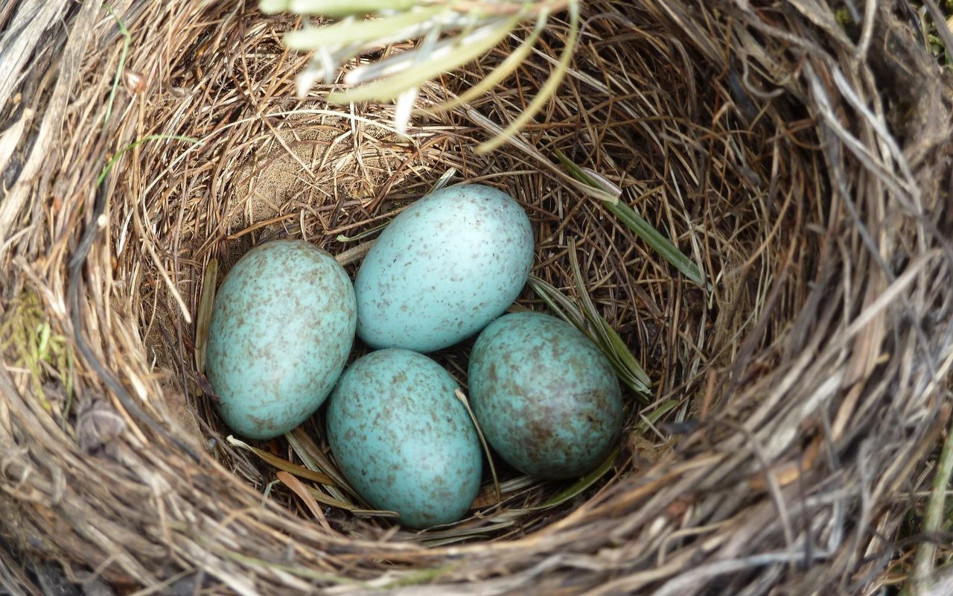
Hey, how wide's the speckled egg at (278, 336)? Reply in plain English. About 0.019 m.
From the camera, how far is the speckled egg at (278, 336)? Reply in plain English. 0.146 m.
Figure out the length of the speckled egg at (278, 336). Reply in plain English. 0.028 m, roughly.
